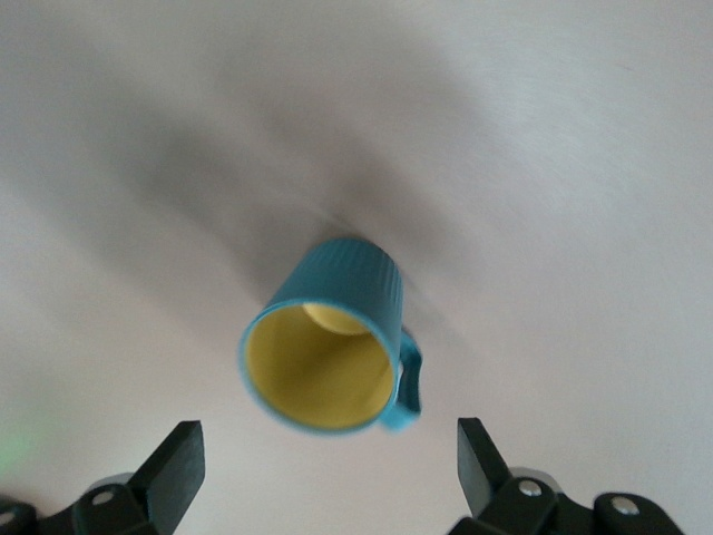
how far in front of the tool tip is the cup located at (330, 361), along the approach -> 112 mm from the fingertips.
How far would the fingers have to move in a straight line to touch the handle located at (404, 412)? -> approx 80 mm
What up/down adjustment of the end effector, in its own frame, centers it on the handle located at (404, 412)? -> Shift 26 mm down.
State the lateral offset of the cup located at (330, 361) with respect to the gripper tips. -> About 7 mm left.
